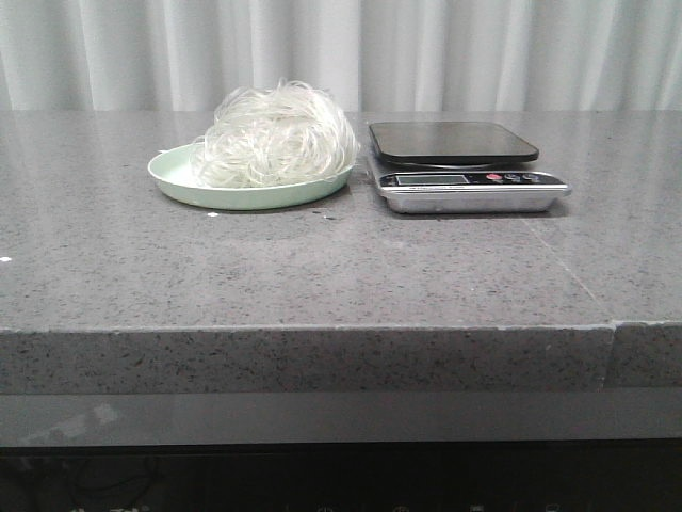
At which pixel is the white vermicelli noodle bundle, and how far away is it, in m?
(287, 132), 0.414 m
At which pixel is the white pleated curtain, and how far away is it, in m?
(57, 56), 0.865 m
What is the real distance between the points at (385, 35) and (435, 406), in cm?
74.0
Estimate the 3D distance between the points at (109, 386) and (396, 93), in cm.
75.1
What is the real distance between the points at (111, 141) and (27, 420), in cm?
66.4
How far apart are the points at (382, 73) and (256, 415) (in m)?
0.73
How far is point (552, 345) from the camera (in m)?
0.26
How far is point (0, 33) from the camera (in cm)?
81.5
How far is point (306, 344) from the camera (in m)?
0.26
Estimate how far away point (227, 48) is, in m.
0.89
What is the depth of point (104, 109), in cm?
84.8
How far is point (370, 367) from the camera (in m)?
0.27
